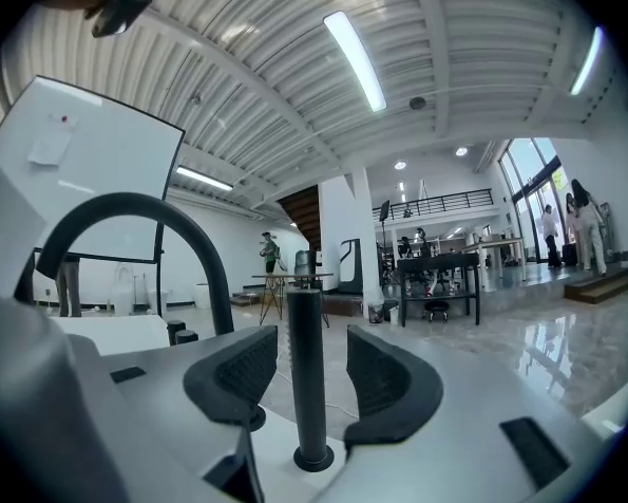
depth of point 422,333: 154.2 cm
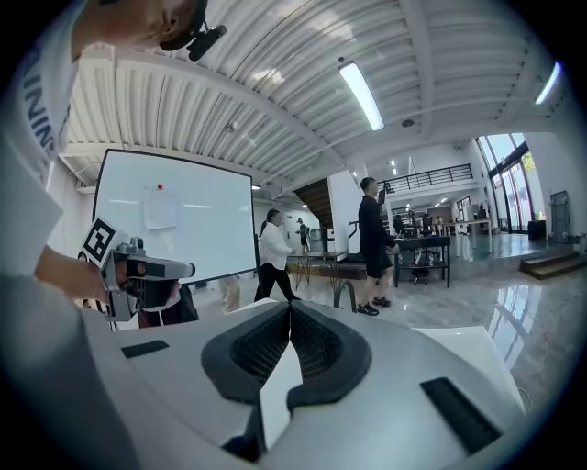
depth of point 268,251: 182.2 cm
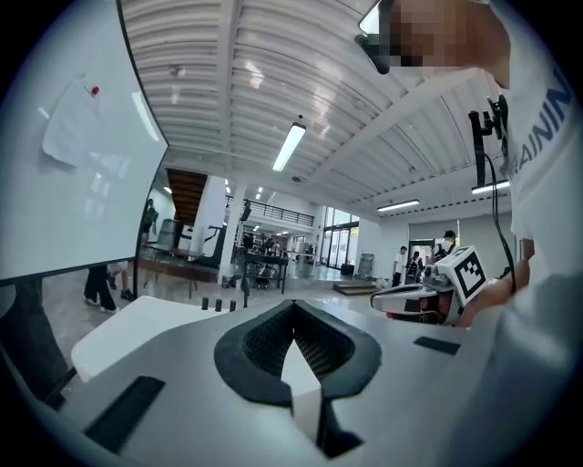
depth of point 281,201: 605.2 cm
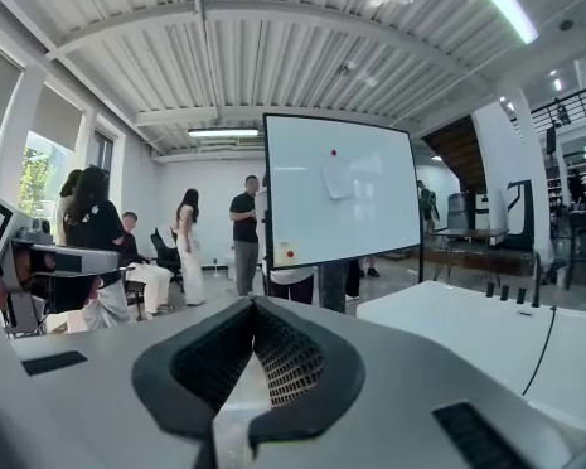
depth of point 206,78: 171.8 cm
